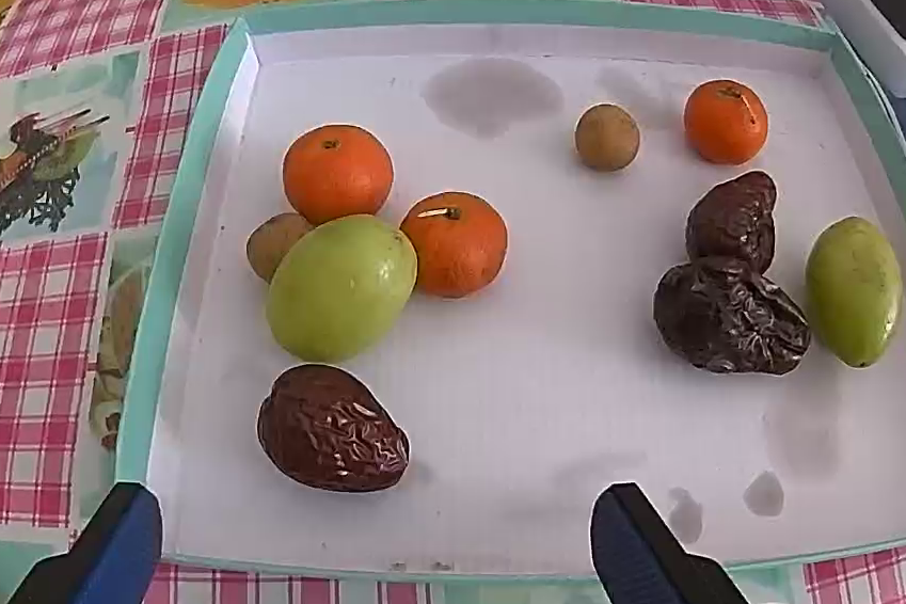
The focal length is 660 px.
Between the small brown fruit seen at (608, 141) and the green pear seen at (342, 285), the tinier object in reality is the small brown fruit.
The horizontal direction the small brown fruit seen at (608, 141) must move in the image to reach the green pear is left.
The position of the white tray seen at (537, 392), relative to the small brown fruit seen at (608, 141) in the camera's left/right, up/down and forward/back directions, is 36 millimeters to the left, 90 millimeters down and 23 millimeters back.
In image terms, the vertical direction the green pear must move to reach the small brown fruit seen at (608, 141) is up.
